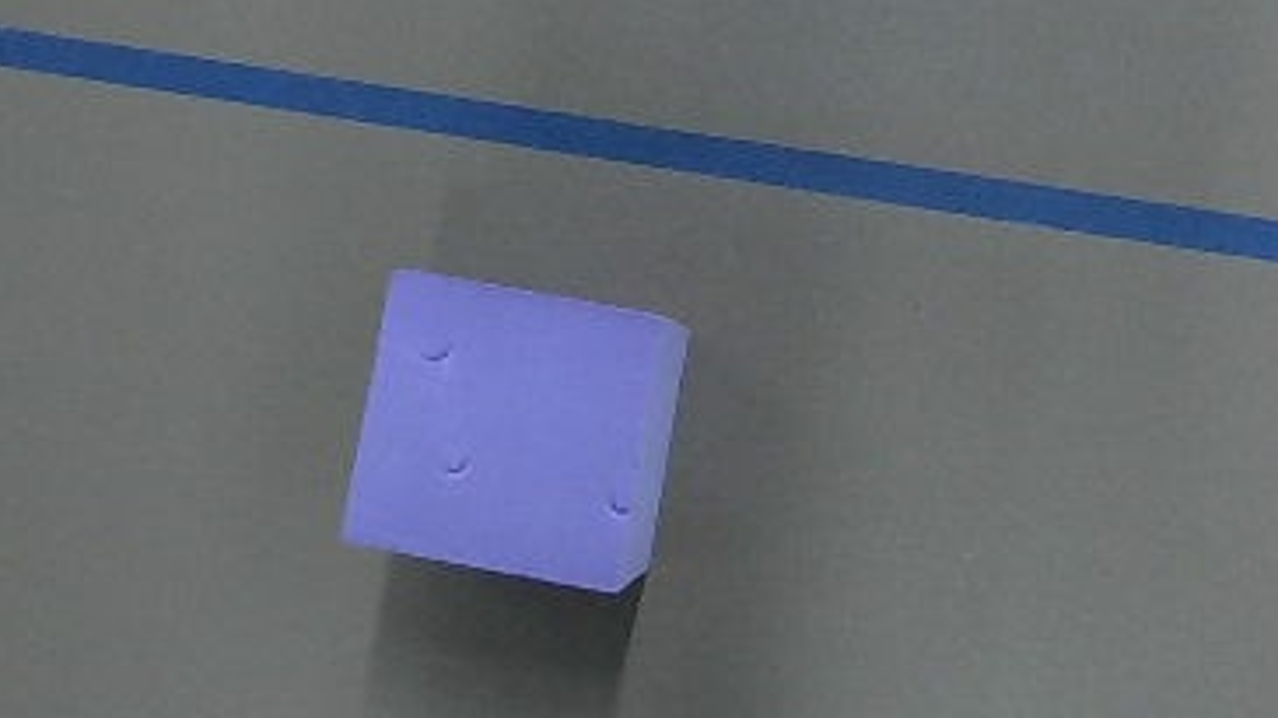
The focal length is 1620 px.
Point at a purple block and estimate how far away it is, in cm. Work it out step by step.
Position in the image: (516, 408)
Opposite edges: (491, 570), (542, 295)
Apparent span = √((542 − 491)² + (570 − 295)²) = 280 px
Real span ≈ 6.0 cm
Distance from the camera = focal length × real span ÷ apparent span = 1620 × 6.0 ÷ 280 = 34.7 cm
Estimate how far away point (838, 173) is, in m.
0.404
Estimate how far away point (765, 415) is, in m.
0.402
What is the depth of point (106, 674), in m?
0.411
